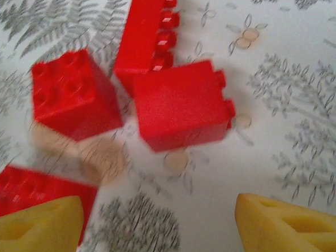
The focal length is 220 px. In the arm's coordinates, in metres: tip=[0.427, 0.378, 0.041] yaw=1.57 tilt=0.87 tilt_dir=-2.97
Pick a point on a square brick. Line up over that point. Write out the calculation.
Square brick: at (73, 94)
Spot straight below the gripper: (166, 208)
Error right in the picture ≈ -0.035 m
Error up in the picture ≈ 0.046 m
Picture right, in the arm's axes = (cos(yaw), sin(yaw)) = (cos(1.57), sin(1.57)) = (0.001, 1.000)
Picture up, in the arm's axes = (-sin(yaw), cos(yaw)) = (-1.000, 0.001)
Move = error right * picture right + error up * picture up = -0.035 * (0.001, 1.000) + 0.046 * (-1.000, 0.001) = (-0.046, -0.035) m
New position = tip + move = (0.427, 0.378) + (-0.046, -0.035) = (0.381, 0.343) m
Length of the move = sqrt((-0.046)^2 + (-0.035)^2) = 0.058 m
Already lined up (within 0.02 m)? 0.058 >= 0.02, so no
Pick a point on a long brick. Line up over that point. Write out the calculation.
Long brick: at (144, 37)
Spot straight below the gripper: (166, 208)
Error right in the picture ≈ -0.004 m
Error up in the picture ≈ 0.081 m
Picture right, in the arm's axes = (cos(yaw), sin(yaw)) = (cos(1.57), sin(1.57)) = (0.001, 1.000)
Picture up, in the arm's axes = (-sin(yaw), cos(yaw)) = (-1.000, 0.001)
Move = error right * picture right + error up * picture up = -0.004 * (0.001, 1.000) + 0.081 * (-1.000, 0.001) = (-0.081, -0.004) m
New position = tip + move = (0.427, 0.378) + (-0.081, -0.004) = (0.346, 0.374) m
Length of the move = sqrt((-0.081)^2 + (-0.004)^2) = 0.081 m
Already lined up (within 0.02 m)? 0.081 >= 0.02, so no
